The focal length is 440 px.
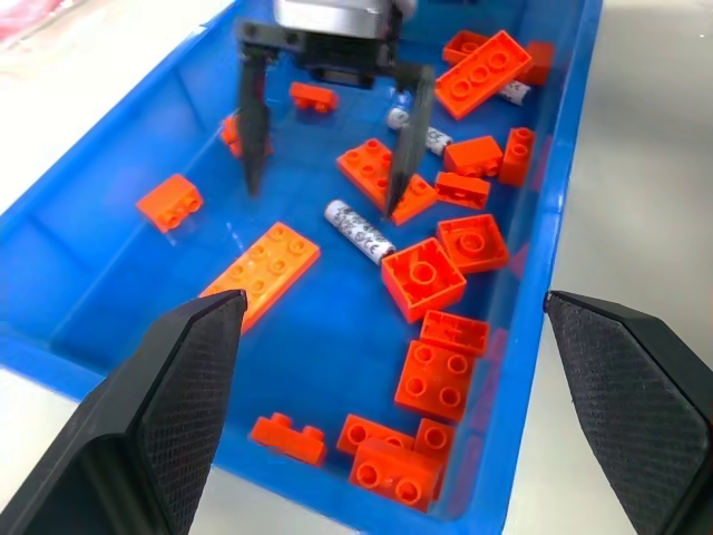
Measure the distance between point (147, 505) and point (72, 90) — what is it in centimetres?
40.1

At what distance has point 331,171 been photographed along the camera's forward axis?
27.5 centimetres

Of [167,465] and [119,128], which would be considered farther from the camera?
[119,128]

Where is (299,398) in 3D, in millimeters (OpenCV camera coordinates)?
(-26, 57, 198)

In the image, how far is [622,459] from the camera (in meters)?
0.074

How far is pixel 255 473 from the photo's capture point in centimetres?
12.7

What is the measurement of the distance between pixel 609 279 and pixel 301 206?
170 mm

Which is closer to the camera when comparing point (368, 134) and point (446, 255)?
point (446, 255)

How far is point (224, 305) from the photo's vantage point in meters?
0.091

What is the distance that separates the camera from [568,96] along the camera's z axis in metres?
0.209

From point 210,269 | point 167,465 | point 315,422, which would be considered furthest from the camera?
point 210,269

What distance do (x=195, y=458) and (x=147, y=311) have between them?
6.88 inches

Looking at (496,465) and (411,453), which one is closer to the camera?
(496,465)

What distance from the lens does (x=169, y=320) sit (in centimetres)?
7.8

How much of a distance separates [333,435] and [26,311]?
0.152m

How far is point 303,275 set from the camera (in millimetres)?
233

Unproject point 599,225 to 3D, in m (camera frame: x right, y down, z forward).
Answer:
(0.132, -0.024, 0.240)

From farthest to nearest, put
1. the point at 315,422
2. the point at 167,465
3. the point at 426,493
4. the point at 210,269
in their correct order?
the point at 210,269, the point at 315,422, the point at 426,493, the point at 167,465

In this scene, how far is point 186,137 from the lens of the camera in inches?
10.61

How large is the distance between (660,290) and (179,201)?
26.0cm

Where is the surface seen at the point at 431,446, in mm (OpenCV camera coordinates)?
(28, 67, 166)

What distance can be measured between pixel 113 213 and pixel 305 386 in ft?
0.454

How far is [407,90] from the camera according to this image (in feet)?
0.754
